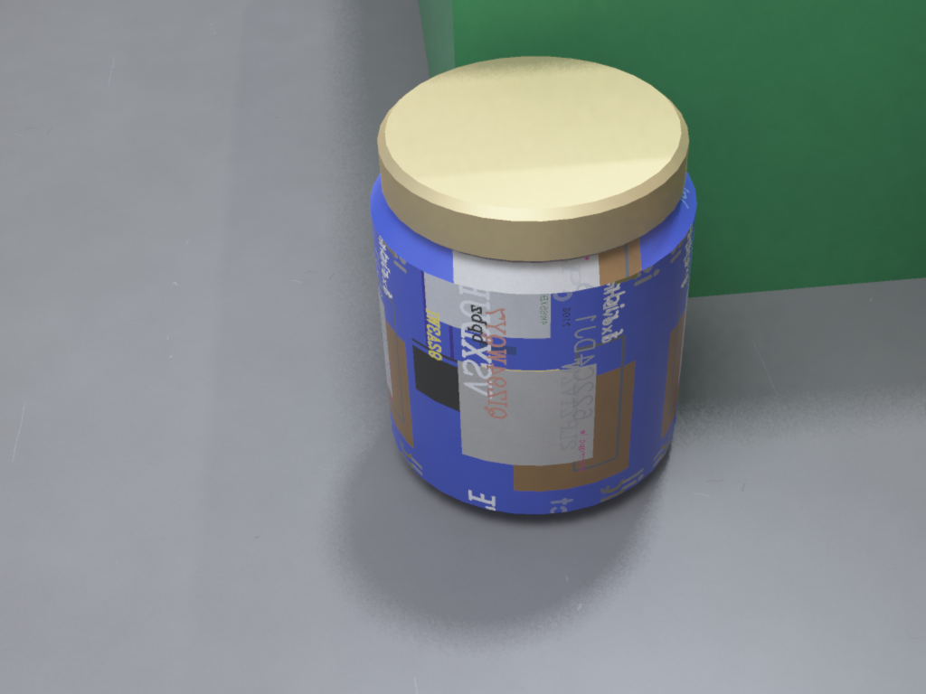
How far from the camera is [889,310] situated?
1.358ft

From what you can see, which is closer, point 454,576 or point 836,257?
point 454,576

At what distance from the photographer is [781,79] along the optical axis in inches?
14.70

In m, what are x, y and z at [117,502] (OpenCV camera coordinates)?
(-0.097, 0.044, 0.361)

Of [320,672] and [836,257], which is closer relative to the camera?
[320,672]

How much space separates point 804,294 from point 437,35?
0.152 m

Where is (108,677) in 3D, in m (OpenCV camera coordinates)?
(-0.087, 0.081, 0.316)

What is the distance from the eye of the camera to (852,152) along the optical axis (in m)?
0.392

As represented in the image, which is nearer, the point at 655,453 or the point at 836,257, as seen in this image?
the point at 655,453

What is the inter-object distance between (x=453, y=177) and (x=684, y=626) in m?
0.125

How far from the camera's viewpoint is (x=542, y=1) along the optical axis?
13.82 inches

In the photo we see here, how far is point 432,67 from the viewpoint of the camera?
504mm

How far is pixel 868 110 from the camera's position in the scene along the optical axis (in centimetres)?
38.3

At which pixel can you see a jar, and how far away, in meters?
(533, 279), 0.297 meters

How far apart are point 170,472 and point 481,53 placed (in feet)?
0.484

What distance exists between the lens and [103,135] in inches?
20.30

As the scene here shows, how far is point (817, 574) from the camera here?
0.333 m

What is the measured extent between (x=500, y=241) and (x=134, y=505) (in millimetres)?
138
